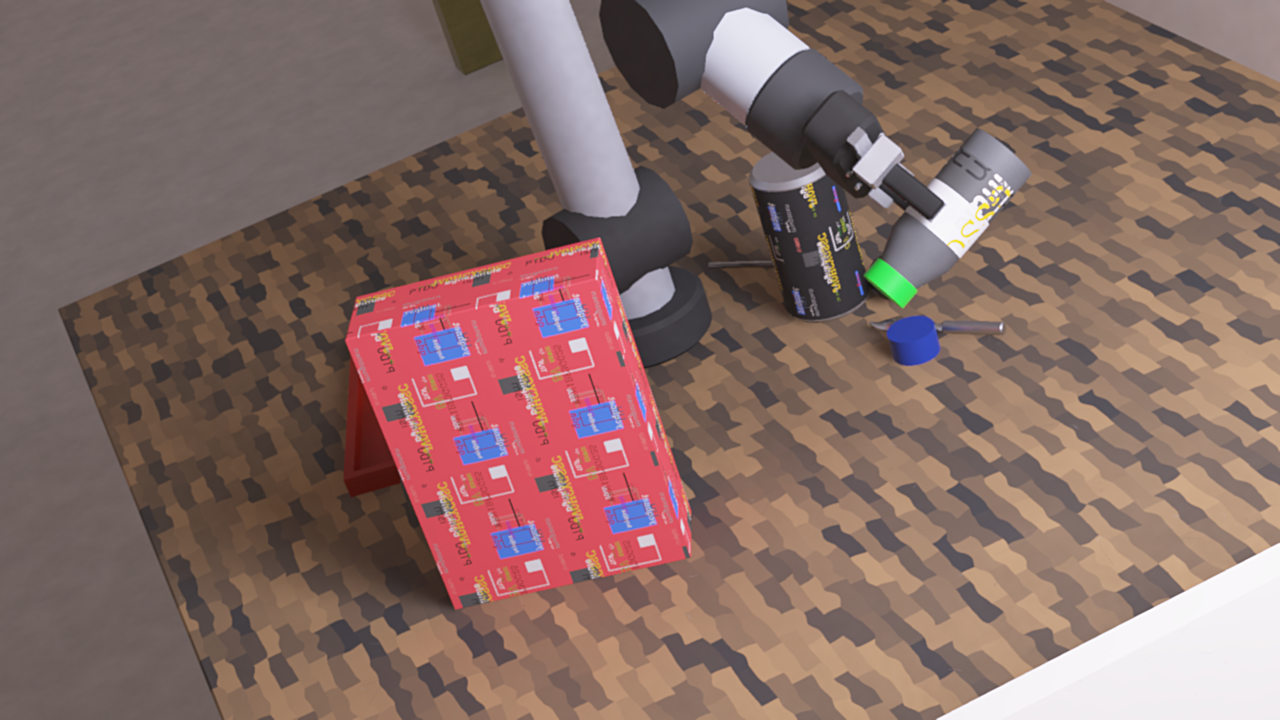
Question: I'd like the distance from the camera to the cylinder located at (913,340). [metres] Answer in JSON.
Answer: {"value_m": 1.61}

Question: Which of the bottle located at (957,225) and the can located at (809,240) is at the front, depth-wise? Answer in JSON.
Answer: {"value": "bottle"}

Question: Which has more distance from the camera: the spot at (887,618) or the spot at (644,277)? Answer in JSON.
Answer: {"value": "spot at (644,277)"}

Question: Report the depth difference of the spot at (371,437) with respect to the spot at (965,195). [metres] Answer in JSON.
Answer: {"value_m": 0.45}

Question: depth from camera for the spot at (646,561)
[metres] Answer in JSON.
Answer: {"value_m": 1.50}

Question: Depth estimate for the spot at (1250,114), please. [metres] Answer in JSON.
Answer: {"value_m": 1.79}

Question: How far off is the cylinder located at (913,340) from the can located at (809,240)? [metres] Answer in JSON.
Answer: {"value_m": 0.12}

